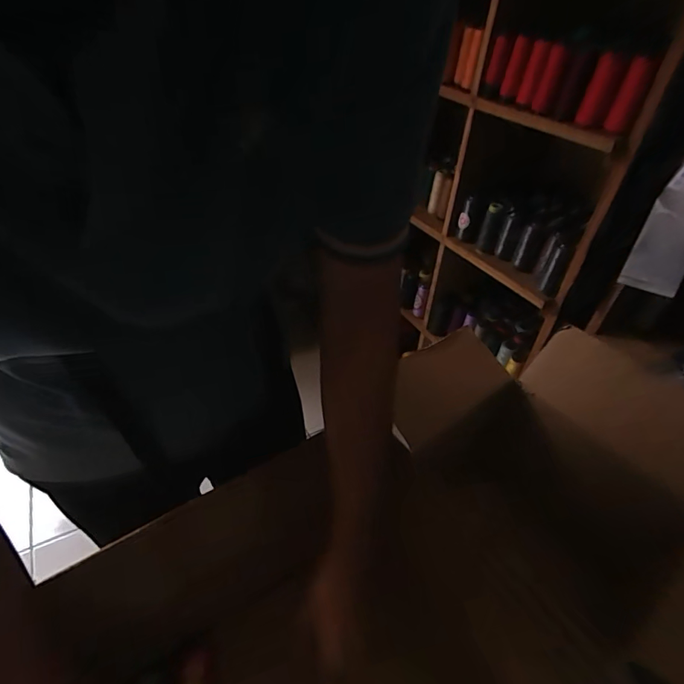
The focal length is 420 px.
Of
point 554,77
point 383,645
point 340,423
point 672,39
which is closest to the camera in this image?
point 340,423

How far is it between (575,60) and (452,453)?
2.252 feet

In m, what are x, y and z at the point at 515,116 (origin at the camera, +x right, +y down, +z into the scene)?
(0.334, -0.434, 0.811)

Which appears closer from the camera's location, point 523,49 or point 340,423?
point 340,423

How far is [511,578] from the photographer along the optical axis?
681 millimetres

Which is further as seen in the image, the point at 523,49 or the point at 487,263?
the point at 487,263

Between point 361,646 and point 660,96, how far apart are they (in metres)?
0.81

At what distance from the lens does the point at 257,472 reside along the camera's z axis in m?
0.43

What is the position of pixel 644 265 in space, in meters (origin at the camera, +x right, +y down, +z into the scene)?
(0.427, -0.109, 0.595)

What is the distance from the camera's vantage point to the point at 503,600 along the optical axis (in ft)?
2.17

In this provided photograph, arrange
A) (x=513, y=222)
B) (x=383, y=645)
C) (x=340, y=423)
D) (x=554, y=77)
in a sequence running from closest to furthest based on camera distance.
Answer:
(x=340, y=423) → (x=383, y=645) → (x=554, y=77) → (x=513, y=222)

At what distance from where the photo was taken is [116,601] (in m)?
0.42

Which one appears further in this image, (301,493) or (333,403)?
(301,493)

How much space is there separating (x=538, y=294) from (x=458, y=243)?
0.24 m

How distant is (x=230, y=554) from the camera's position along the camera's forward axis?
46.2cm

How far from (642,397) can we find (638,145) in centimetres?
38.5

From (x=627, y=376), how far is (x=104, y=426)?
2.210ft

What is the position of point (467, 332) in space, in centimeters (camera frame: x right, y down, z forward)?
(21.7, -1.7, 72.5)

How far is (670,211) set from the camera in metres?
0.57

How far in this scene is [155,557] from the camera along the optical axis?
0.42 meters

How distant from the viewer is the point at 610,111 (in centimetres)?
66.3

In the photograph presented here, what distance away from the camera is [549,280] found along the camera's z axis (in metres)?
0.89

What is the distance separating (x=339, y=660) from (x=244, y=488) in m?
0.18
